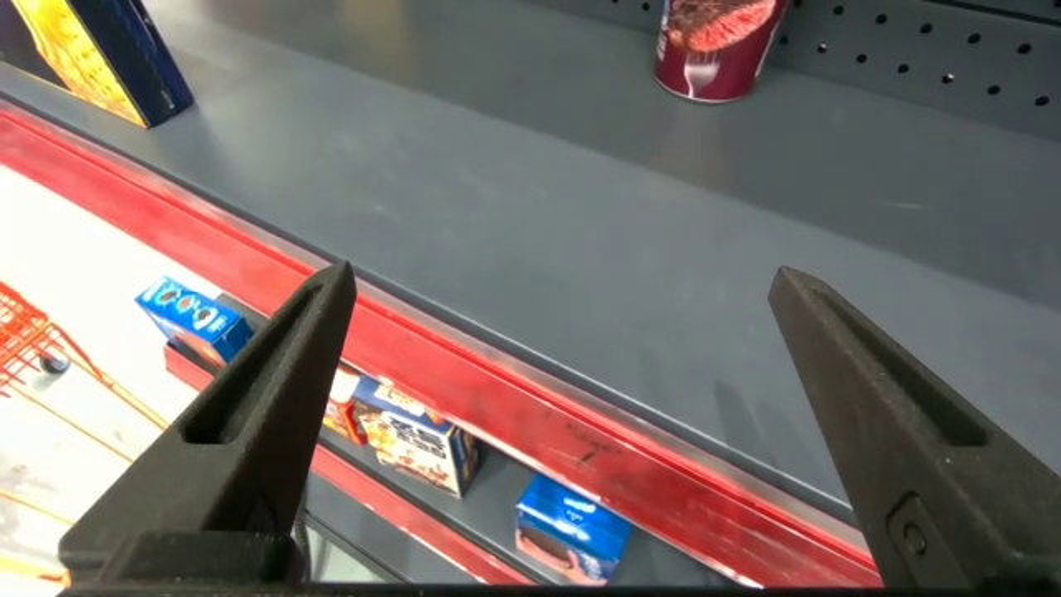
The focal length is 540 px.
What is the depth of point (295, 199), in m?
0.312
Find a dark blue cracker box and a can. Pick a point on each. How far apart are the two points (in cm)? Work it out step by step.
Dark blue cracker box: pixel (572, 533), depth ≈ 46.8 cm
Can: pixel (717, 32), depth ≈ 34.2 cm
Difference in the image plane ≈ 38.1 cm
Depth difference = 46.8 − 34.2 = 12.6 cm
Distance = √(difference in the image plane² + depth difference²) = √(38.1² + 12.6²) = 40.1 cm
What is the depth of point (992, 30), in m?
0.349
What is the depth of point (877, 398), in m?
0.085
